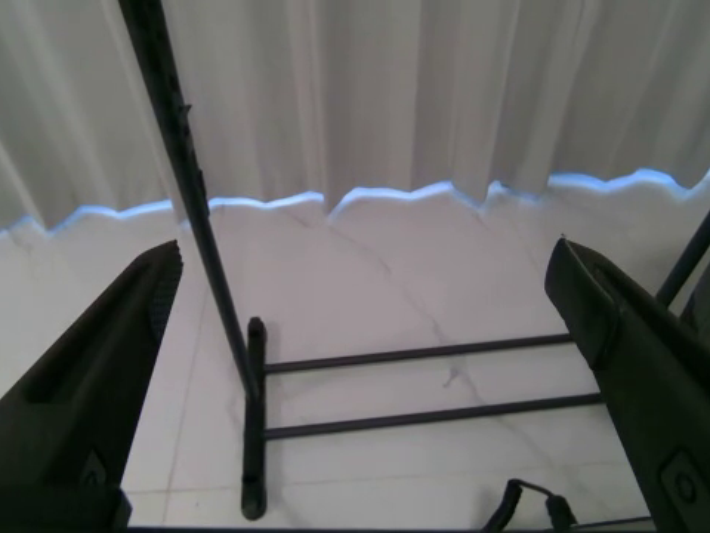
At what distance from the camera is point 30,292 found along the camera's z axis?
3.696 feet

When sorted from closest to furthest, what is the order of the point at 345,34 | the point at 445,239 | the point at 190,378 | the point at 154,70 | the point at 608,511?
the point at 154,70 → the point at 608,511 → the point at 190,378 → the point at 345,34 → the point at 445,239

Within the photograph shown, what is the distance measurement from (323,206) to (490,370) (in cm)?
65.8

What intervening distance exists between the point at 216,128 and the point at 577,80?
0.919 metres

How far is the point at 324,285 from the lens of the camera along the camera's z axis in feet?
3.757

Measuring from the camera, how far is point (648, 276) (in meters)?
1.163

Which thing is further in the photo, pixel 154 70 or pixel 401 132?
pixel 401 132

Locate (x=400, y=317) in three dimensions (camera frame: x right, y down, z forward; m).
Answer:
(0.098, 0.114, 1.069)

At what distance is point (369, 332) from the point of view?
1040 mm

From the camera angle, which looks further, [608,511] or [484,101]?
[484,101]

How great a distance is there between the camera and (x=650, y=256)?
3.994ft

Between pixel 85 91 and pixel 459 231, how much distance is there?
1007 mm

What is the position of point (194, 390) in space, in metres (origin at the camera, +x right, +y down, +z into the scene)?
(-0.319, 0.246, 0.932)

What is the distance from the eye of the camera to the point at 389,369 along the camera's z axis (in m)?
0.967

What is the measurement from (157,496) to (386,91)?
1.014 m

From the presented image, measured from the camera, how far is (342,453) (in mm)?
836

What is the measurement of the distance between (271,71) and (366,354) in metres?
0.706

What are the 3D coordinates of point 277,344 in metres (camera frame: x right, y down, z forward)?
(-0.166, 0.167, 1.016)

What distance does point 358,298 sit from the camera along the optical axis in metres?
1.116

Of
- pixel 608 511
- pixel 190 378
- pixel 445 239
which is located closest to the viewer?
pixel 608 511

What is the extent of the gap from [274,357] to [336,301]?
0.203 meters

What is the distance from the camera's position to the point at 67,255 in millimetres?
1229
